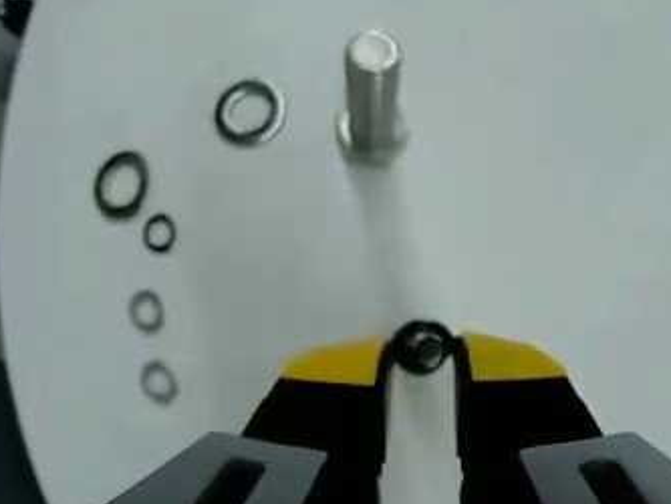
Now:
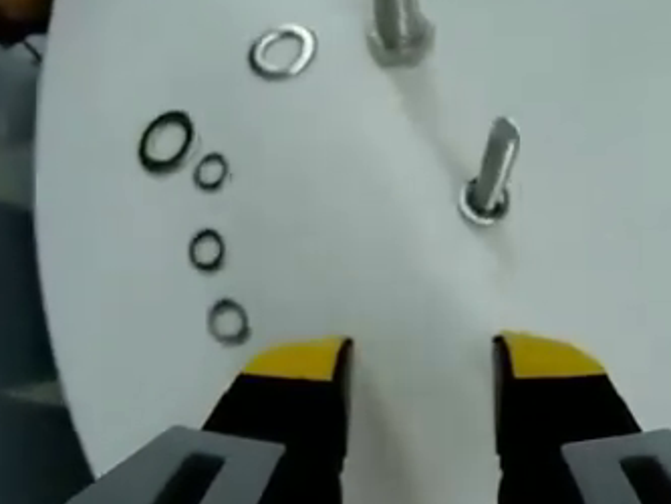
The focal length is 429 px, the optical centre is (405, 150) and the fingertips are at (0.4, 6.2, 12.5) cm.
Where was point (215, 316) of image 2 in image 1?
[148, 375]
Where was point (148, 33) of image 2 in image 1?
[123, 45]
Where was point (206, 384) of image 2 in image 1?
[139, 435]
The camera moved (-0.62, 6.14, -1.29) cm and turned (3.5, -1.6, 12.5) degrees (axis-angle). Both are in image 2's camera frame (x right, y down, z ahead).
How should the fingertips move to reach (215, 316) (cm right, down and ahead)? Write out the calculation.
Match in image 1: (148, 375)
Lens distortion: too large to triangulate
Depth by eye ≈ 15.2 cm
Right of the camera ≈ -7.7 cm
Down from the camera ≈ 6.7 cm
From the fingertips = (right, down, depth) - fingertips = (-7.7, 6.7, 15.2) - (0.4, 6.2, 12.5) = (-8.1, 0.5, 2.7) cm
Between the fingers? no
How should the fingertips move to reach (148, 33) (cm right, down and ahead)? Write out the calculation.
Match in image 1: (123, 45)
Lens distortion: too large to triangulate
Depth by eye ≈ 23.0 cm
Right of the camera ≈ -16.4 cm
Down from the camera ≈ -7.4 cm
From the fingertips = (right, down, depth) - fingertips = (-16.4, -7.4, 23.0) - (0.4, 6.2, 12.5) = (-16.8, -13.6, 10.5) cm
Between the fingers? no
